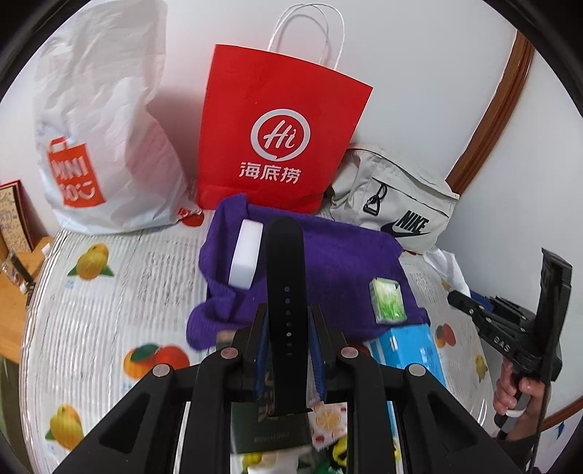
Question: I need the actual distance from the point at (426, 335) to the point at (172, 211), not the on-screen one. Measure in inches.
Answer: The vector from the point at (426, 335) to the point at (172, 211) has a length of 16.8 in.

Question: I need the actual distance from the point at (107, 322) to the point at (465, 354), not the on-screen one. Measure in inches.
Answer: The vector from the point at (107, 322) to the point at (465, 354) has a length of 25.2 in.

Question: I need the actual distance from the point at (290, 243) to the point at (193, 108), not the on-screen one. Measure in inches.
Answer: The vector from the point at (290, 243) to the point at (193, 108) has a length of 14.3 in.

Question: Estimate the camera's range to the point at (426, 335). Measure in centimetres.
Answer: Looking through the camera, the point at (426, 335) is about 26.5 cm away.

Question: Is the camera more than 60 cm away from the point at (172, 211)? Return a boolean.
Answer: False

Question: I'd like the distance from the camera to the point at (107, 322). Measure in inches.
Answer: Seen from the camera, the point at (107, 322) lies at a depth of 7.9 in.

